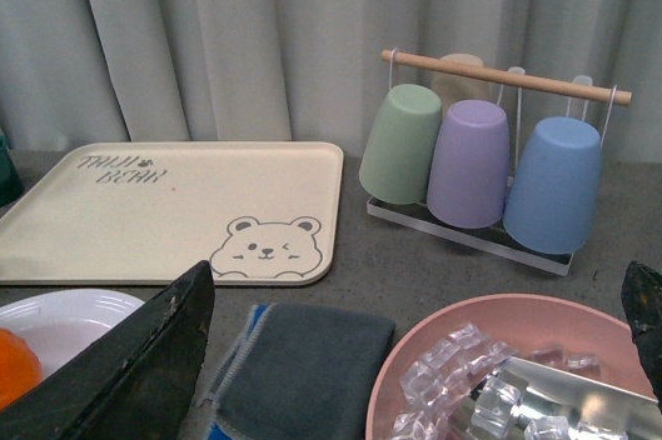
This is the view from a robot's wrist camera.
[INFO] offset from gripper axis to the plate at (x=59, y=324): Left by 0.27 meters, down by 0.26 meters
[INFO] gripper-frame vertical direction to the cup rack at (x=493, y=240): Down
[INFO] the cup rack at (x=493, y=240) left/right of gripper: Right
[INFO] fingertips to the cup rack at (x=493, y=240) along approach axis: 0.33 meters
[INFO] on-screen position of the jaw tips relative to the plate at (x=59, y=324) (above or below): Above
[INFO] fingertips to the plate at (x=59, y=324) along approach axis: 0.22 meters
